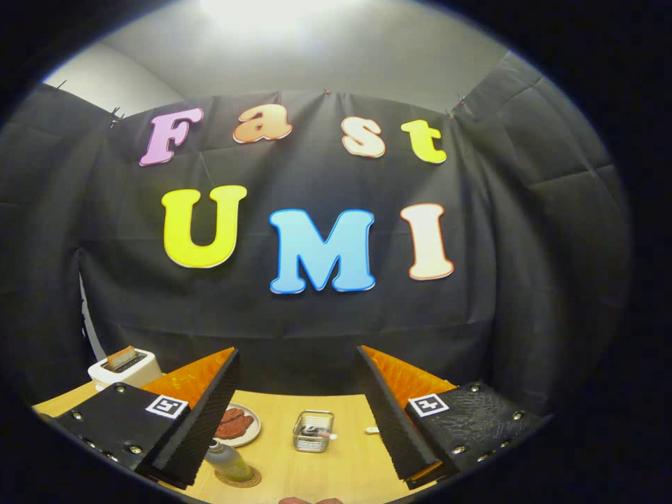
| depth at point x=257, y=179 | 0.711 metres |
| depth at the booth wall @ x=295, y=322 | 0.678 metres |
| depth at point x=156, y=132 | 0.669 metres |
| depth at point x=442, y=341 | 0.718 metres |
| depth at point x=416, y=250 | 0.749 metres |
| depth at point x=319, y=94 | 0.791 metres |
| camera-to-point x=274, y=155 distance | 0.729 metres |
